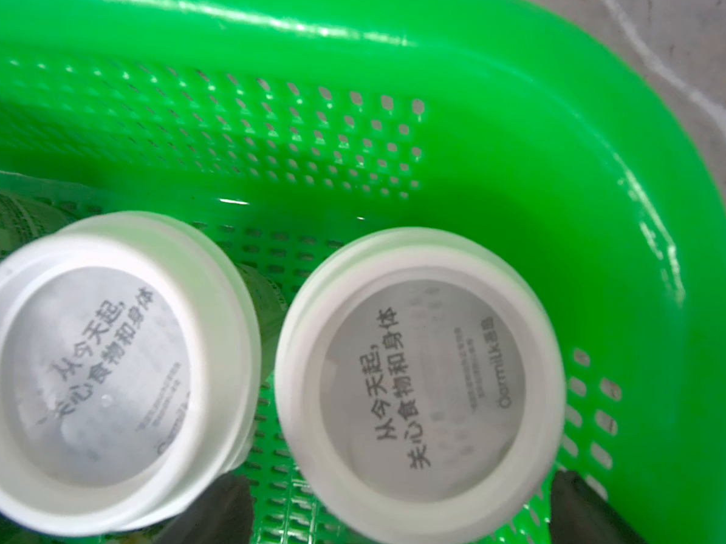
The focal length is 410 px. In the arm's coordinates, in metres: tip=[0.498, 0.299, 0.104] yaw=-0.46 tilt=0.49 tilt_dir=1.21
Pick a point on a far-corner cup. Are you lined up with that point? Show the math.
Far-corner cup: pixel (420, 391)
Where the gripper would land: (403, 489)
Offset right in the image ~ 0.004 m
Offset up in the image ~ 0.022 m
Image right, in the arm's axes = (cos(yaw), sin(yaw)) = (cos(-0.46), sin(-0.46)) = (0.896, -0.444)
Image up, in the arm's axes = (-sin(yaw), cos(yaw)) = (0.444, 0.896)
Move = offset right * image right + offset up * image up = 0.004 * (0.896, -0.444) + 0.022 * (0.444, 0.896) = (0.013, 0.018) m
New position = tip + move = (0.498, 0.299) + (0.013, 0.018) = (0.511, 0.317) m
Length of the move = sqrt(0.013**2 + 0.018**2) = 0.022 m
Lined up (within 0.02 m)? 0.022 >= 0.02, so no
